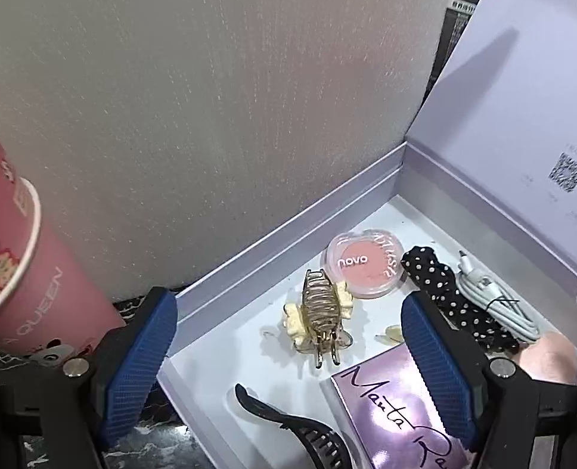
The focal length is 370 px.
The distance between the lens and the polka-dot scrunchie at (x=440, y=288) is 21.9 centimetres.
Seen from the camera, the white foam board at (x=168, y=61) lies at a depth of 13.9 centimetres.
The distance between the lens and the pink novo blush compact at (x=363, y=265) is 24.9 centimetres.
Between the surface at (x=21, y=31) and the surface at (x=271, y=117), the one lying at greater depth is the surface at (x=271, y=117).
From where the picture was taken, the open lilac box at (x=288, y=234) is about 22.2 centimetres away.
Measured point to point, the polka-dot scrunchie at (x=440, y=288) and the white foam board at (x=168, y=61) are 20.1 centimetres apart.
